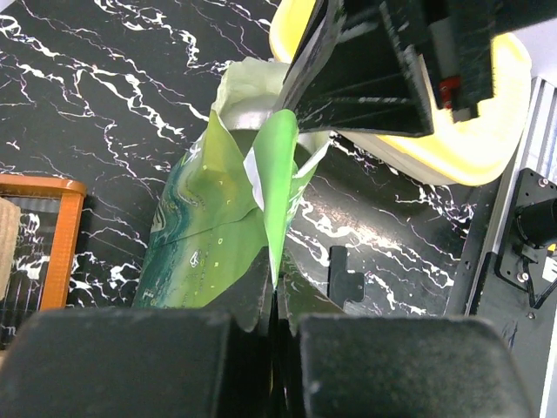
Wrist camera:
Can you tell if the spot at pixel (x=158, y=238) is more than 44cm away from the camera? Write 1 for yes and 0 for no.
0
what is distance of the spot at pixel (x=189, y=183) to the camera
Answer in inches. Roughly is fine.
About 10in
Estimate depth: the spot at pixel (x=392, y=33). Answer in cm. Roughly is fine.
About 10cm
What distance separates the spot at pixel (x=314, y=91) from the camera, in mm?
About 156mm
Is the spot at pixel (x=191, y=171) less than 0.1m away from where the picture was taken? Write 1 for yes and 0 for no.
0
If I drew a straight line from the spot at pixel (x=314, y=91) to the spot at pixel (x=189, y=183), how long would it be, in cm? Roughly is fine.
About 13cm
